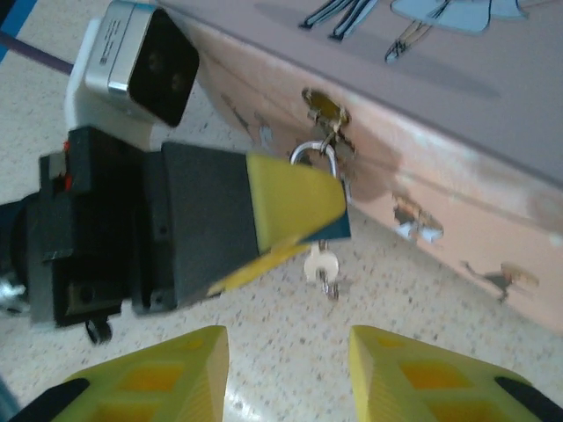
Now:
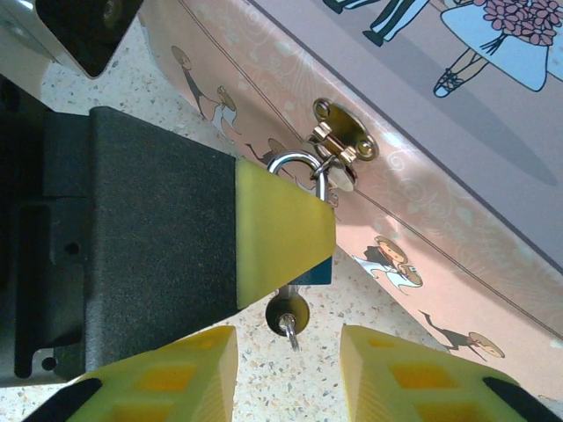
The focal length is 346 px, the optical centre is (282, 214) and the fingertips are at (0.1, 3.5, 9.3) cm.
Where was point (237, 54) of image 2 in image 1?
[253, 82]
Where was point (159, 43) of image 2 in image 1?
[214, 96]
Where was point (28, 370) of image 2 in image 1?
[146, 304]
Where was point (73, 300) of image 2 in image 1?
[166, 263]
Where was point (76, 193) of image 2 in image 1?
[162, 198]
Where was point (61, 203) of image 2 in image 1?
[154, 204]
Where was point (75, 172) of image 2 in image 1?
[159, 185]
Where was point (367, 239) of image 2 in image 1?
[390, 203]
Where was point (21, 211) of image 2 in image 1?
[135, 212]
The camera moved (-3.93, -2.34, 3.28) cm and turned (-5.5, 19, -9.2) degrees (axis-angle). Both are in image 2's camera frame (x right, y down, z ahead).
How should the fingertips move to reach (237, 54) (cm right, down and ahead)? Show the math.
In image 1: (253, 82)
Lens distortion: small
Corrected for the turn = (253, 82) rotated by (5.5, -19, 9.2) degrees = (154, 16)
Shift in x = 154 - 237 = -83 px
Pixels from centre = 154 - 282 = -128 px
Depth = (focal length * move right - pixels from centre * move ahead) / shift = (346 * (-3.93) - (-128) * 3.28) / (-83) = (-1359.78 - (-419.84)) / (-83) = -939.94 / (-83) = 11.3 cm
Right of the camera = (x - centre x) * depth / focal length = (237 - 282) * 11.3 / 346 = -1.5 cm
Down from the camera = (y - centre y) * depth / focal length = (54 - 214) * 11.3 / 346 = -5.2 cm
Offset = (right, down, depth) - fingertips = (-1.5, -5.2, 11.3) - (0.1, 3.5, 9.3) = (-1.6, -8.7, 2.0) cm
Would the fingertips close on that exact spot? no
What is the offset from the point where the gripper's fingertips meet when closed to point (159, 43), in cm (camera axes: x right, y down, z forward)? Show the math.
In image 1: (214, 96)
Lens distortion: small
Corrected for the turn = (214, 96) rotated by (5.5, -19, 9.2) degrees = (103, 18)
Shift in x = 103 - 159 = -56 px
Pixels from centre = 103 - 282 = -179 px
Depth = (focal length * move right - pixels from centre * move ahead) / shift = (346 * (-3.93) - (-179) * 3.28) / (-56) = (-1359.78 - (-587.12)) / (-56) = -772.66 / (-56) = 13.8 cm
Right of the camera = (x - centre x) * depth / focal length = (159 - 282) * 13.8 / 346 = -4.9 cm
Down from the camera = (y - centre y) * depth / focal length = (43 - 214) * 13.8 / 346 = -6.8 cm
Offset = (right, down, depth) - fingertips = (-4.9, -6.8, 13.8) - (0.1, 3.5, 9.3) = (-5.0, -10.3, 4.5) cm
Would the fingertips close on that exact spot? no
